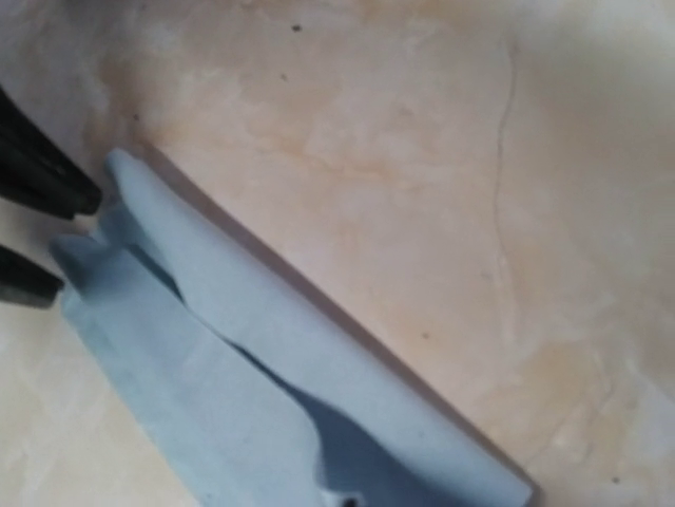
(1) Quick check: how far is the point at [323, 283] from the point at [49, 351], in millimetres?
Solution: 92 millimetres
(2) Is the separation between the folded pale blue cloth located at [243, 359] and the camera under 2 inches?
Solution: No
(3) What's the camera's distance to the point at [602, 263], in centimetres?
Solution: 11.0 centimetres
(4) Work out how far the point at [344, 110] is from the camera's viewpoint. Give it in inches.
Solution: 5.6 inches
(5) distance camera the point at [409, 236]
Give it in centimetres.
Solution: 12.6 centimetres
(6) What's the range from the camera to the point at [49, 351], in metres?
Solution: 0.154 metres
